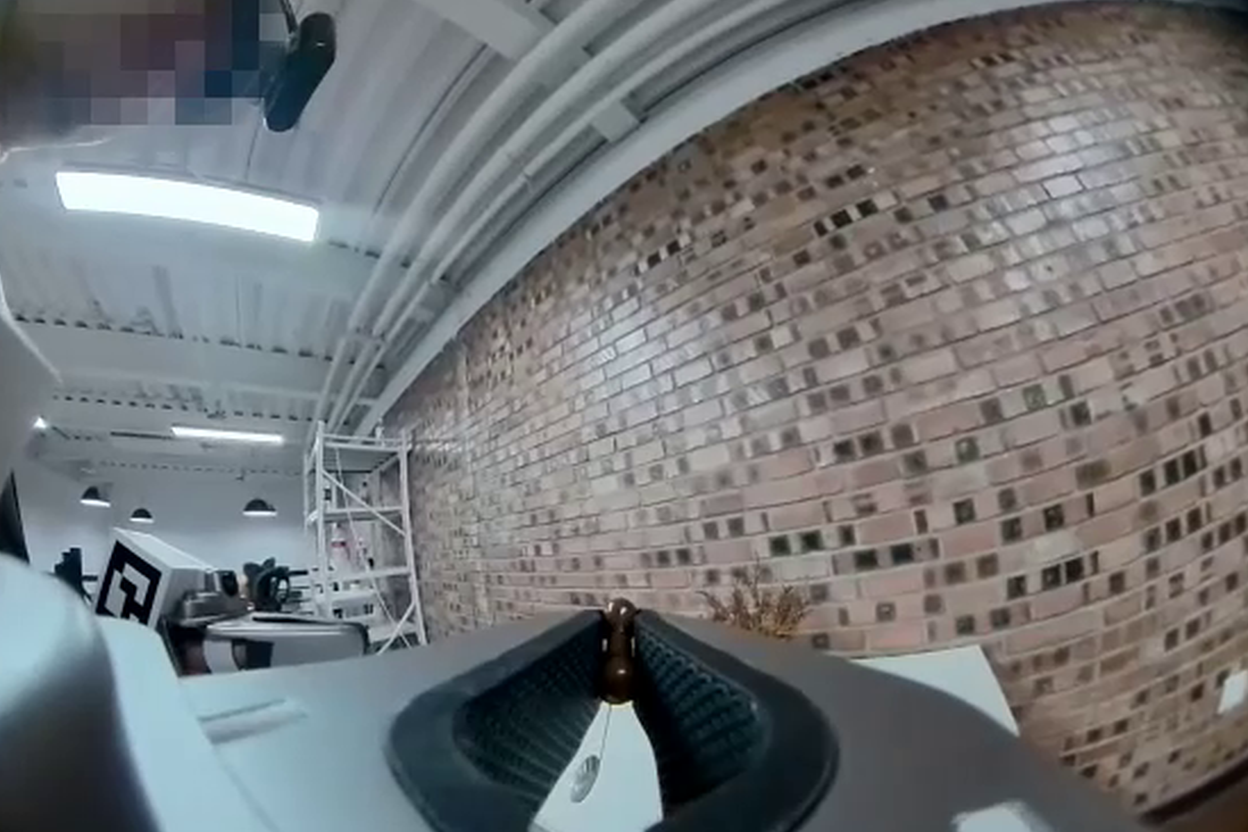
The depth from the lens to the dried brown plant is 0.691 metres.
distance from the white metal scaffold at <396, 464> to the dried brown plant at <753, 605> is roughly 2.694 metres
